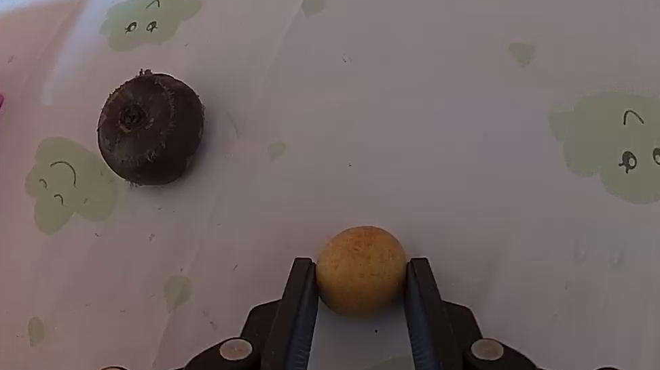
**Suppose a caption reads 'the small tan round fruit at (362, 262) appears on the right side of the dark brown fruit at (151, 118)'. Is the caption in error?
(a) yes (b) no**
(b)

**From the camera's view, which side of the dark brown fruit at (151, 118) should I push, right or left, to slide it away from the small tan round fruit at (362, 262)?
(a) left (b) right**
(b)

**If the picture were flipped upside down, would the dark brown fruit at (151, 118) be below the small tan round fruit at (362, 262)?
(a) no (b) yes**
(b)

